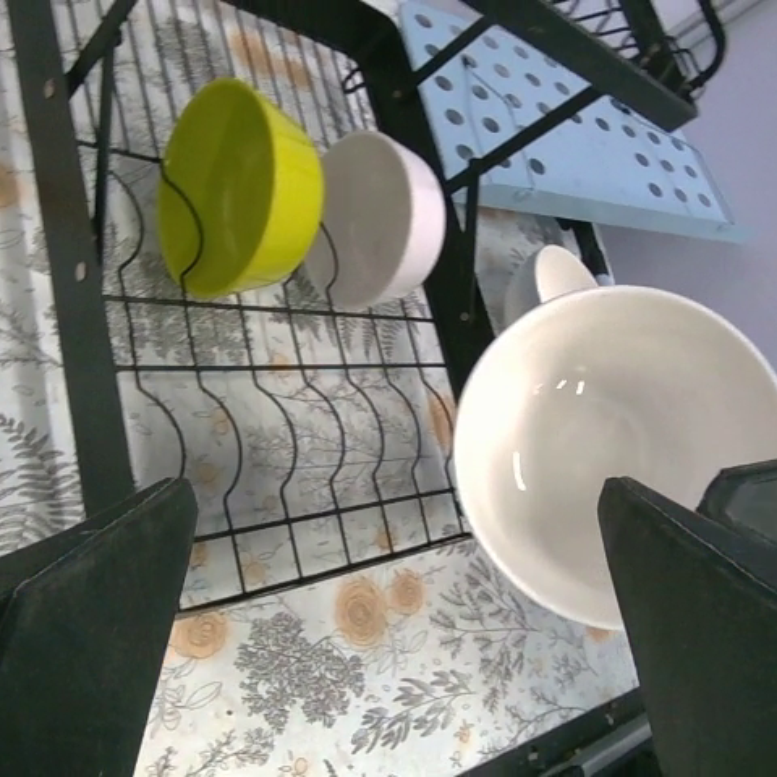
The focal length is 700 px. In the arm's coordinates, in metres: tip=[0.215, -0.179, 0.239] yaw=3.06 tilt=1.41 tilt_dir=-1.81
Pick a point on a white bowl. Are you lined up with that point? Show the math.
White bowl: pixel (620, 387)
Spot straight below the gripper: (33, 616)
Gap right in the image ≈ 0.123 m
Gap up in the image ≈ 0.073 m
Image right, in the arm's axes = (cos(yaw), sin(yaw)) = (cos(3.06), sin(3.06)) = (-0.997, 0.082)
Image up, in the arm's axes = (-sin(yaw), cos(yaw)) = (-0.082, -0.997)
Move = gap right · image right + gap up · image up = 0.123 · (-0.997, 0.082) + 0.073 · (-0.082, -0.997) = (-0.129, -0.063) m
Target = tip + move = (0.215, -0.179) + (-0.129, -0.063) = (0.086, -0.242) m
Distance to move = √((-0.129)² + (-0.063)²) = 0.144 m
Lined up (within 0.02 m)? 0.144 ≥ 0.02, so no
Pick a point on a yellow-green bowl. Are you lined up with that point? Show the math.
Yellow-green bowl: pixel (243, 165)
Spot straight below the gripper: (33, 616)
Gap right in the image ≈ 0.031 m
Gap up in the image ≈ 0.234 m
Image right, in the arm's axes = (cos(yaw), sin(yaw)) = (cos(3.06), sin(3.06)) = (-0.997, 0.082)
Image up, in the arm's axes = (-sin(yaw), cos(yaw)) = (-0.082, -0.997)
Move = gap right · image right + gap up · image up = 0.031 · (-0.997, 0.082) + 0.234 · (-0.082, -0.997) = (-0.050, -0.231) m
Target = tip + move = (0.215, -0.179) + (-0.050, -0.231) = (0.165, -0.410) m
Distance to move = √((-0.050)² + (-0.231)²) = 0.236 m
Lined up (within 0.02 m)? 0.236 ≥ 0.02, so no
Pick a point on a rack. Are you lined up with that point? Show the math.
Rack: pixel (353, 392)
Spot straight below the gripper: (33, 616)
Gap right in the image ≈ 0.169 m
Gap up in the image ≈ 0.169 m
Image right, in the arm's axes = (cos(yaw), sin(yaw)) = (cos(3.06), sin(3.06)) = (-0.997, 0.082)
Image up, in the arm's axes = (-sin(yaw), cos(yaw)) = (-0.082, -0.997)
Move = gap right · image right + gap up · image up = 0.169 · (-0.997, 0.082) + 0.169 · (-0.082, -0.997) = (-0.182, -0.155) m
Target = tip + move = (0.215, -0.179) + (-0.182, -0.155) = (0.033, -0.334) m
Distance to move = √((-0.182)² + (-0.155)²) = 0.239 m
Lined up (within 0.02 m)? 0.239 ≥ 0.02, so no
